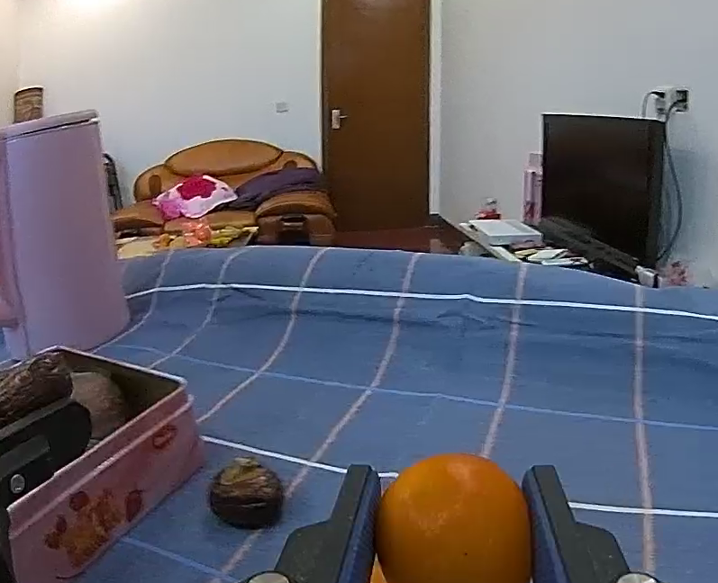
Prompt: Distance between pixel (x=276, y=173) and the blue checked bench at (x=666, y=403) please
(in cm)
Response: 359

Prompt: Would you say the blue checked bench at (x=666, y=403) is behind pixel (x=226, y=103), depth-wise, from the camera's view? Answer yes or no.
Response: no

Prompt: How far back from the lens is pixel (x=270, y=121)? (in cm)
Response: 421

